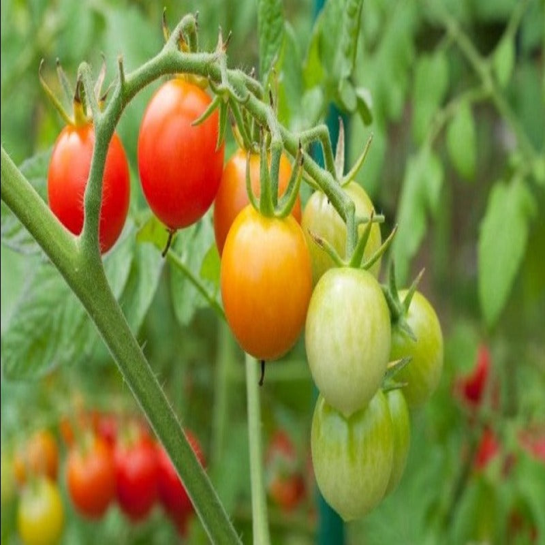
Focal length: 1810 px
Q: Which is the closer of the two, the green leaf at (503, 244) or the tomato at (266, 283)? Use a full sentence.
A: Between the tomato at (266, 283) and the green leaf at (503, 244), the nearer to the camera turns out to be the tomato.
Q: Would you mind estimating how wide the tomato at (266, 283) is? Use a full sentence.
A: The estimated width of the tomato at (266, 283) is 2.5 cm.
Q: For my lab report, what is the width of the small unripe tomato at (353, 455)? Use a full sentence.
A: Side to side, the width of the small unripe tomato at (353, 455) is about 2.3 cm.
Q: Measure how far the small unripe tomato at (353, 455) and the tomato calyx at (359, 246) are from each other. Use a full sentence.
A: The small unripe tomato at (353, 455) and the tomato calyx at (359, 246) sit about 6.0 cm from each other.
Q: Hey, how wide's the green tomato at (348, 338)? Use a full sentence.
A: Measured across, the green tomato at (348, 338) comes to 2.3 cm.
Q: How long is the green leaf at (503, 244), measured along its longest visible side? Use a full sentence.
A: End to end, the green leaf at (503, 244) spans about 6.7 cm.
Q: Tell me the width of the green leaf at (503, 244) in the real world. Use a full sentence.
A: The real-world width of the green leaf at (503, 244) is close to 2.1 cm.
